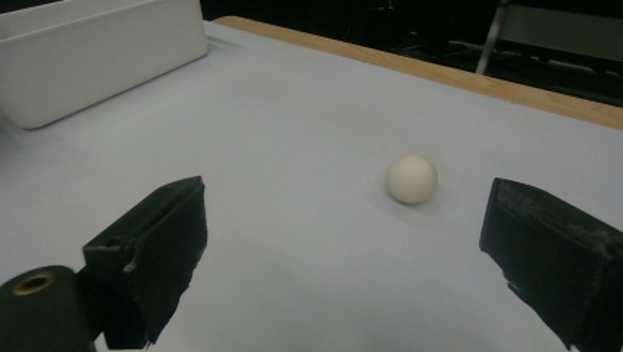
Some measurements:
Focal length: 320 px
Judging by the image, how wide do you think the ball at column 413, row 178 is? A rough figure will do. Answer: 4 centimetres
Looking at this photo, what's the depth of the ball at column 413, row 178? A rough figure will do. Answer: 24 centimetres
Please compute the straight-line distance between the ball at column 413, row 178 and the bin at column 96, row 44. A rough figure will do. Answer: 38 centimetres
Along the viewing direction, how far away is the bin at column 96, row 44? A rough figure will do. Answer: 36 centimetres
